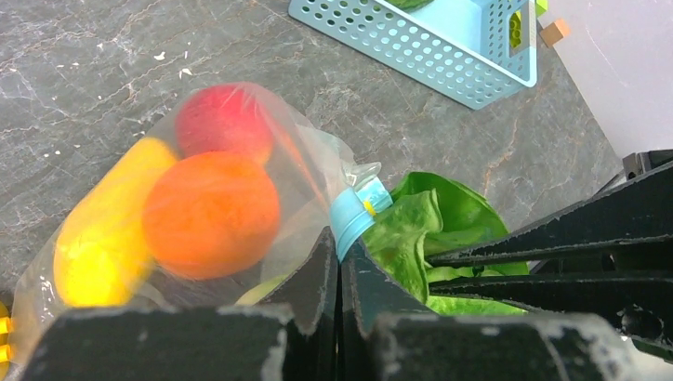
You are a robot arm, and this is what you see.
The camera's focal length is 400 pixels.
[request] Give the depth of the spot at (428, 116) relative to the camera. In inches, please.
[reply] 18.9
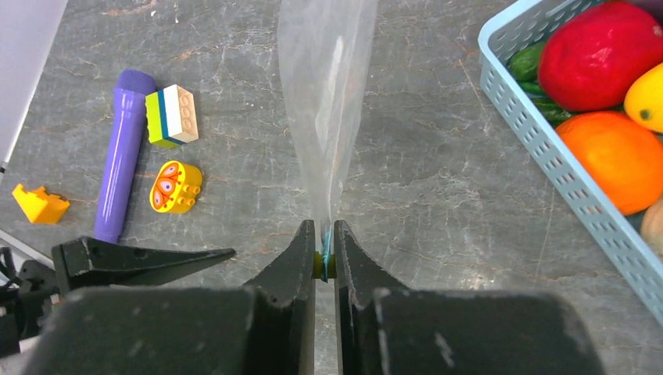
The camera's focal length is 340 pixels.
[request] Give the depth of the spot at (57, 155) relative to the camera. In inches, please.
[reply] 19.8
